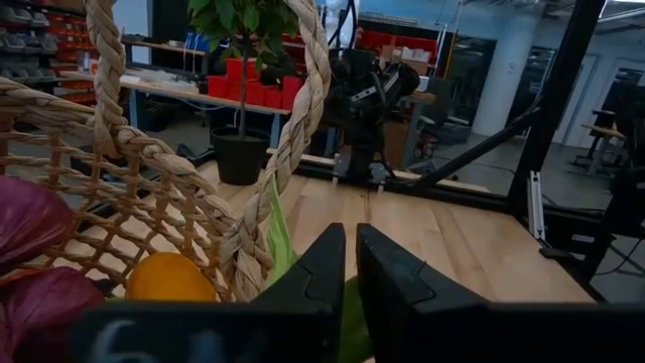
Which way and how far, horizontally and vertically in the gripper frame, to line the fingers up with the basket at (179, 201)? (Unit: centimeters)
10.3 cm to the left; 2.6 cm down
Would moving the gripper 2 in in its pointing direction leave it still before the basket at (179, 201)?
yes
